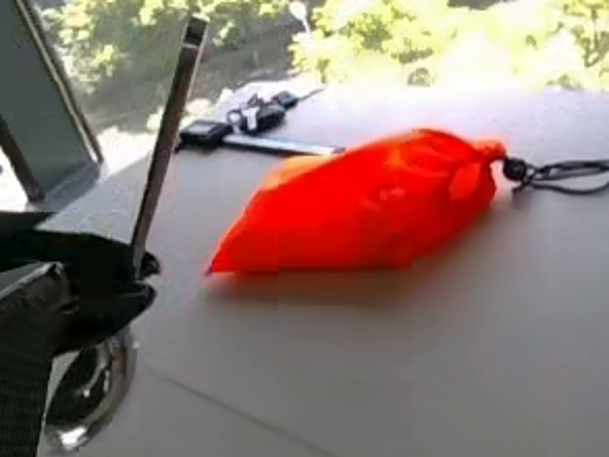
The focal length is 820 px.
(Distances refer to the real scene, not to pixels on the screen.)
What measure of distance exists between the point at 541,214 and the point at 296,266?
164mm

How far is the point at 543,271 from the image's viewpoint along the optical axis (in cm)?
48.8

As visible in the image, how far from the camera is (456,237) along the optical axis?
0.543 meters

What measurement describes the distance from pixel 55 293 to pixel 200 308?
1.551 ft

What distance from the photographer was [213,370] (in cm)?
50.7

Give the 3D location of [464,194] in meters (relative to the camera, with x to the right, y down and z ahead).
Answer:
(0.105, -0.021, 0.545)

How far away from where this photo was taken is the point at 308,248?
0.554 m

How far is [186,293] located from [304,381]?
146mm

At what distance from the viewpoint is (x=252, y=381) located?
1.601 ft

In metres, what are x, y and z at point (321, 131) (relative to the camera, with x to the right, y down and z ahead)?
(0.018, -0.090, 0.795)

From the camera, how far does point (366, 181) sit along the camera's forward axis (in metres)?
0.548

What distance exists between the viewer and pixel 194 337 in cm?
54.1

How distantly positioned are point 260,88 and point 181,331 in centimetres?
40.8

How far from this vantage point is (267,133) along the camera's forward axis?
32.25 inches

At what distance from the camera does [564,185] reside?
553mm

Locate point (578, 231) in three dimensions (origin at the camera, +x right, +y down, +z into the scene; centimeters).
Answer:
(16.7, 0.3, 50.8)
